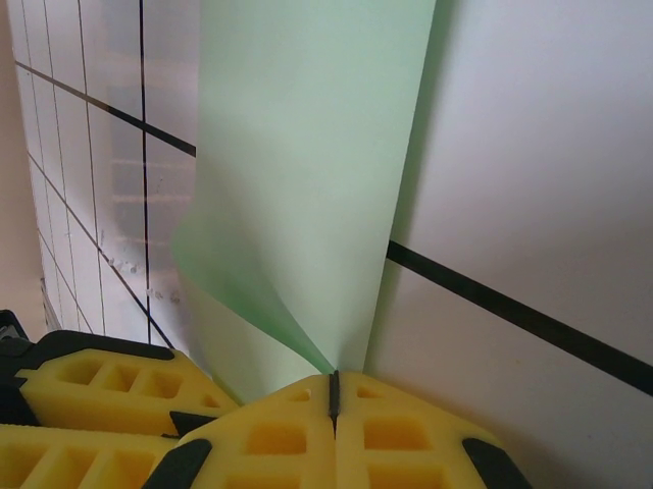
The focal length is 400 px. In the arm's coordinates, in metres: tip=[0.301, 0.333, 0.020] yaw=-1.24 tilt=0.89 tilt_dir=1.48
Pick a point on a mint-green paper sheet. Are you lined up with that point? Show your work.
Mint-green paper sheet: at (309, 82)
Going straight down, the gripper lands at: (359, 385)
Error right in the picture ≈ -0.012 m
Error up in the picture ≈ 0.073 m
Picture right, in the arm's axes = (cos(yaw), sin(yaw)) = (cos(-1.24), sin(-1.24)) = (0.325, -0.946)
Picture up, in the arm's axes = (-sin(yaw), cos(yaw)) = (0.946, 0.325)
Move = error right × picture right + error up × picture up = -0.012 × (0.325, -0.946) + 0.073 × (0.946, 0.325) = (0.065, 0.035) m
Goal = tip + move = (0.301, 0.333) + (0.065, 0.035) = (0.366, 0.368) m
Distance to move = √(0.065² + 0.035²) = 0.074 m
Lined up (within 0.02 m)? 0.074 ≥ 0.02, so no
